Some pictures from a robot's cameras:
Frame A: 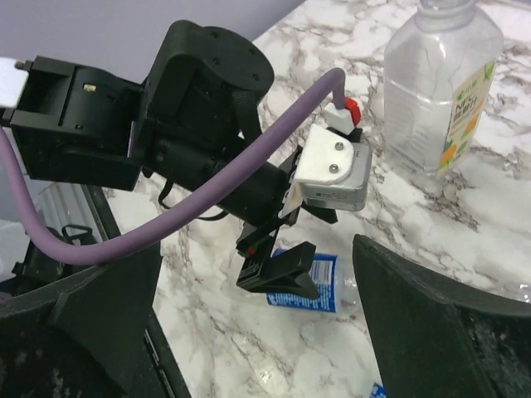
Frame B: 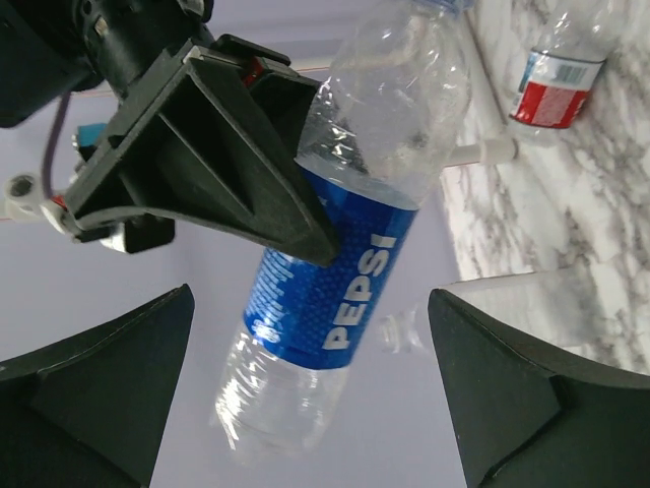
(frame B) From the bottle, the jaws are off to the left as seen in the photo.
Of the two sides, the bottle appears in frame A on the right.
